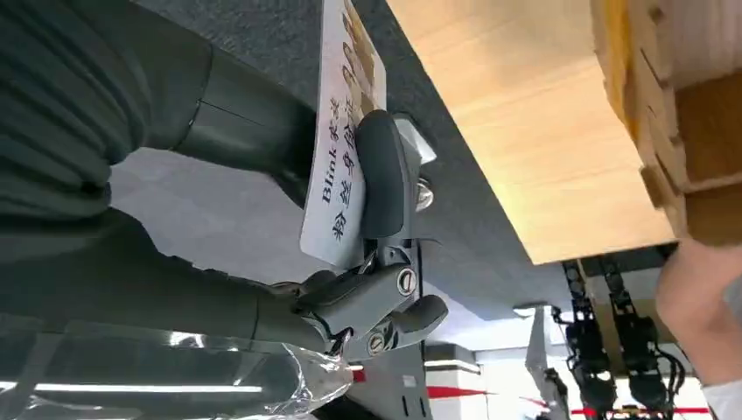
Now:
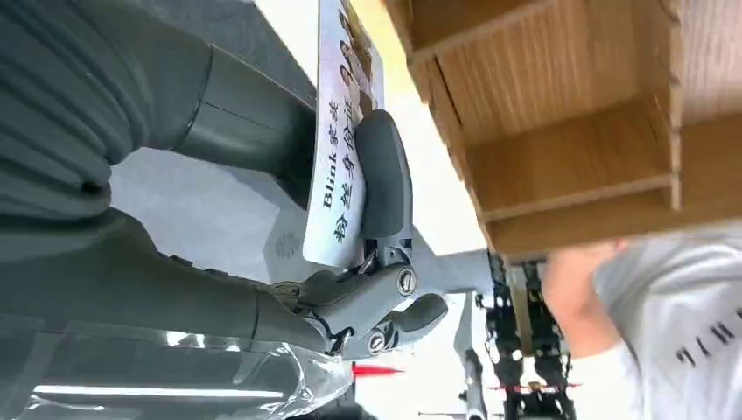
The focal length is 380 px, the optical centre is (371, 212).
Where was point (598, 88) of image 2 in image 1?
out of view
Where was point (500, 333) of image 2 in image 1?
[582, 351]
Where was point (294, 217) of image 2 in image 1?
hidden
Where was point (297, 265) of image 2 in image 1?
hidden
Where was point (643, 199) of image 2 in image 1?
out of view
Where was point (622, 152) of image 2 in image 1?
out of view
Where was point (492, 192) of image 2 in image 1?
[690, 177]
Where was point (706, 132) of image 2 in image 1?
out of view
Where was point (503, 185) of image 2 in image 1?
[707, 165]
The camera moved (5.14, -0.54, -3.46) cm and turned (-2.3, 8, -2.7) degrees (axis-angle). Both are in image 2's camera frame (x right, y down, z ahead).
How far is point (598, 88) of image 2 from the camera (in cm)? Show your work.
Same point in image 1: out of view, so can't triangulate
Estimated depth ≈ 21.0 cm
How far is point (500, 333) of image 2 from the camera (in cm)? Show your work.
Same point in image 1: (582, 351)
Lens distortion: small
With the camera's turn undone = (582, 351) rotated by (2.3, -8, 2.7) degrees = (509, 334)
Shift in x = 509 − 500 = 9 px, too small to triangulate
Estimated depth ≈ 195.9 cm
